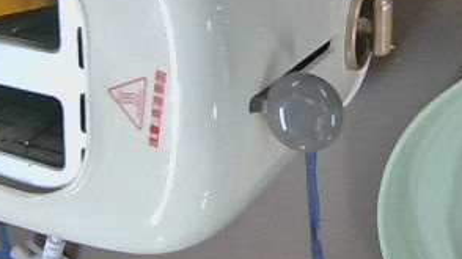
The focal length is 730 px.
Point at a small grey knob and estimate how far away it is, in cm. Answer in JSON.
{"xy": [305, 112], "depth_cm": 20.8}
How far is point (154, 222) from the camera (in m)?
0.226
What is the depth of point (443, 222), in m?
0.371
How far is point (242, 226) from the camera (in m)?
0.434
